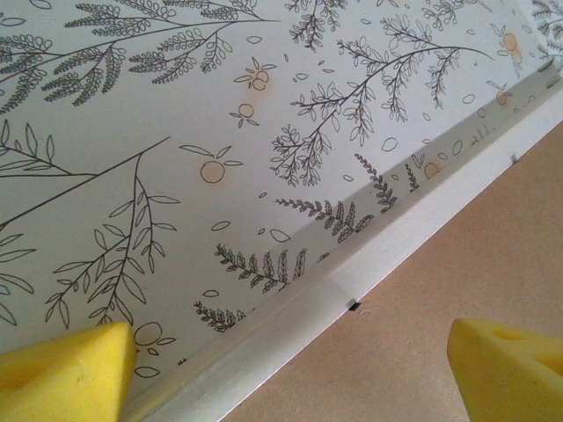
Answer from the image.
Q1. Say whether the small dark notch at 351,304 is less than 91 millimetres from the pincer tips. Return a boolean.
A1. true

Q2. The brown board at 457,264 within 200 millimetres of the fingers' ends? Return a boolean.
A2. true

